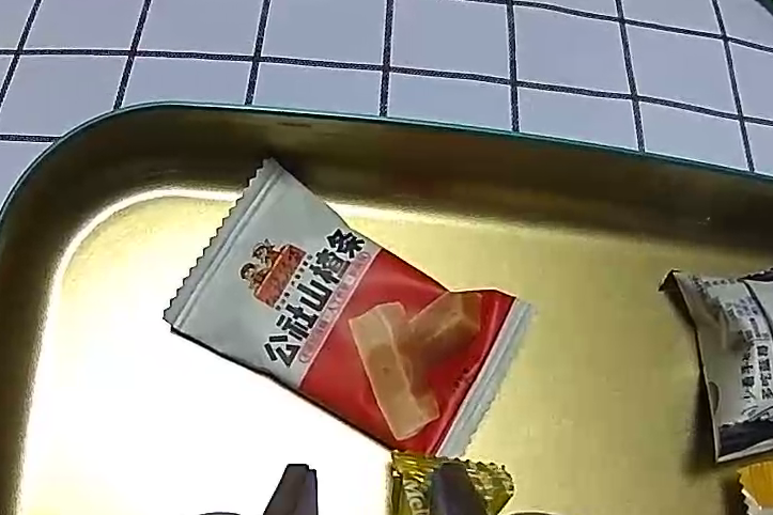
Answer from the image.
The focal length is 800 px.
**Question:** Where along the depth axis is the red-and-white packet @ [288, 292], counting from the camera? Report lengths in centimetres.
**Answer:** 18.9 centimetres.

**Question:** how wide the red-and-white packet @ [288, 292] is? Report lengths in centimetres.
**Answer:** 4.0 centimetres or so.

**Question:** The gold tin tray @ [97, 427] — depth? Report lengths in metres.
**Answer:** I'd estimate 0.182 metres.

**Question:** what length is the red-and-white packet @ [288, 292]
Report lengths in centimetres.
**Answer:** Best guess, 7.9 centimetres.

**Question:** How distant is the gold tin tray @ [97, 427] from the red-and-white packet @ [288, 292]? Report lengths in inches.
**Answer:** About 2.2 inches, straight-line.

